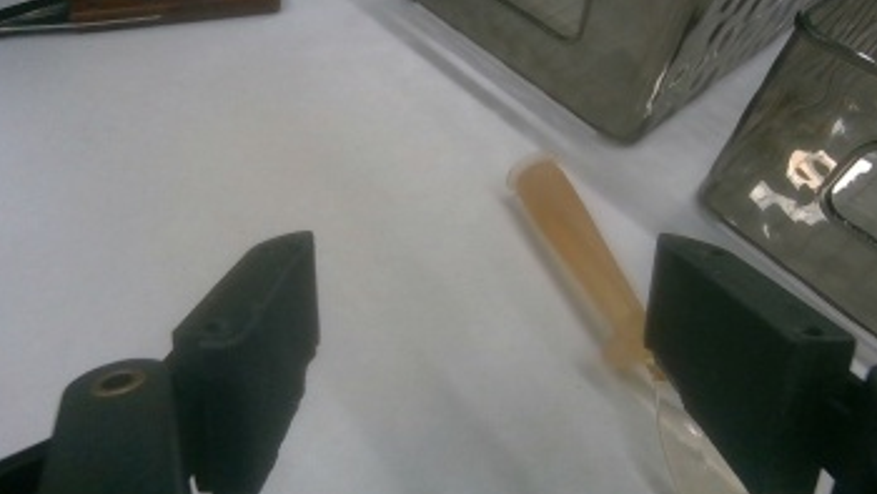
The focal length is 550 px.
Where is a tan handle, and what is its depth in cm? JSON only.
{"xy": [557, 211], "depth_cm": 18.8}
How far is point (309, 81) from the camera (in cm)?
24.3
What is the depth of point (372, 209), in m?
0.202
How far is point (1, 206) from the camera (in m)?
0.200
